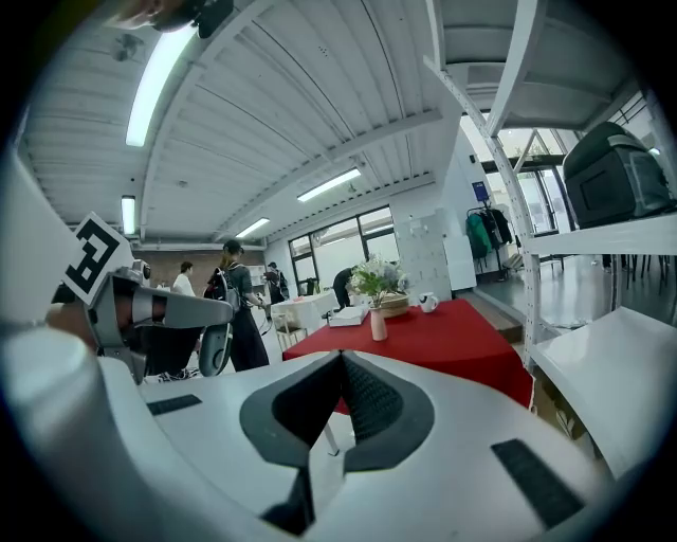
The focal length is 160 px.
Prompt: What's the range from the camera to the vase located at (379,324)?
Response: 58 cm

Prompt: camera to the spot at (401,308) distance pls
Response: 80 cm

Prompt: How far away does the spot at (382,127) sit from the point where this was shot?
Response: 175 cm

Prompt: What's the 3D distance the spot at (439,233) to the vase located at (379,324)?
Response: 312 cm

Prompt: How far from the camera would you say the spot at (207,314) is?
Response: 14 cm

